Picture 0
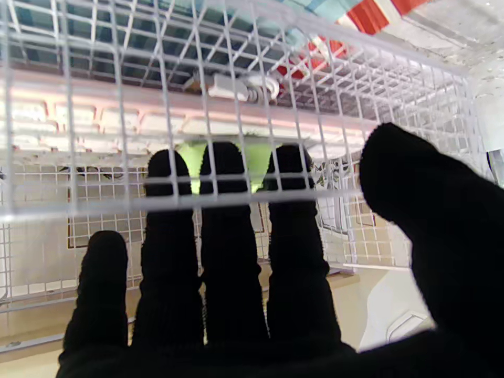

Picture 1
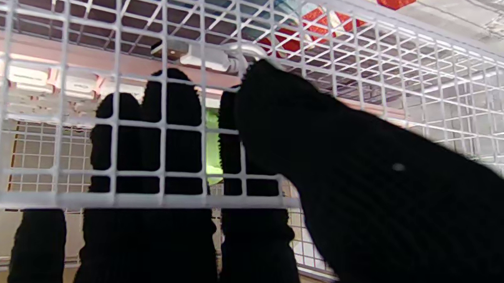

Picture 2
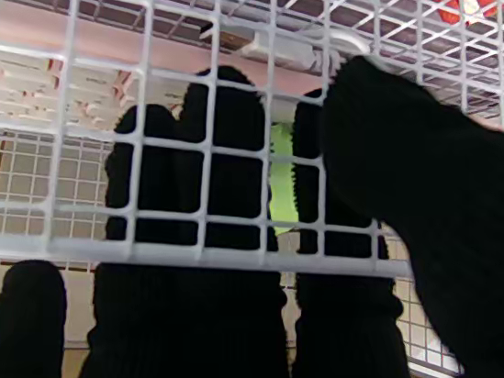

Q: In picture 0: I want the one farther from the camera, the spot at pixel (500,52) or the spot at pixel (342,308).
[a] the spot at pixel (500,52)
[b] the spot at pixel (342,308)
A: b
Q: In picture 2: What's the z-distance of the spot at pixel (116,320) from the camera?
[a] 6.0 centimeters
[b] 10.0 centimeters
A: b
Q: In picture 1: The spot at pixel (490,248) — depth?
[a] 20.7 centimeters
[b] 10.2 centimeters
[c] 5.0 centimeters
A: c
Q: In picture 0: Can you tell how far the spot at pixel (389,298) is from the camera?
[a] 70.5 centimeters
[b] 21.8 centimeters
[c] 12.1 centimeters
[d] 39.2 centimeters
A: a
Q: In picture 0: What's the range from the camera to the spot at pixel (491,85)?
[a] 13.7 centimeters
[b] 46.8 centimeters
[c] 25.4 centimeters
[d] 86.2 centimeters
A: c
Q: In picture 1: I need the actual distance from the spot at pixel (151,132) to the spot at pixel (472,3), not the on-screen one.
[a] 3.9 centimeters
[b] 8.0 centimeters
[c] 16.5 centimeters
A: c
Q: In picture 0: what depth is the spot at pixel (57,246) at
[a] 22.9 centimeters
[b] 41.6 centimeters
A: b
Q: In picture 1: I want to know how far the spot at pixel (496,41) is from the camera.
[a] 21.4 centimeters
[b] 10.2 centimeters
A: a
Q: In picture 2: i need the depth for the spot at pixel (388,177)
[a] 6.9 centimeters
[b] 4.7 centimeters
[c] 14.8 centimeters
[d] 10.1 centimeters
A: a
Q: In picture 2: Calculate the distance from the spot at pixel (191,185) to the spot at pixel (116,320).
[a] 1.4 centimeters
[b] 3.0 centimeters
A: b
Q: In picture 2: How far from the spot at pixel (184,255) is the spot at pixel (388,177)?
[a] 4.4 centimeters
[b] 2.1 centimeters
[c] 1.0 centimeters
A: a
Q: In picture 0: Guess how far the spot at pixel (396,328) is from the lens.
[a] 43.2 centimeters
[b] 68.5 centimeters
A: b
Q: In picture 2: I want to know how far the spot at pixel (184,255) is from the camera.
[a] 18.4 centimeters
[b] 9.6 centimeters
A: b
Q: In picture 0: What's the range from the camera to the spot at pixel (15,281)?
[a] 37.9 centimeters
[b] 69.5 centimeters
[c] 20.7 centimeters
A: a
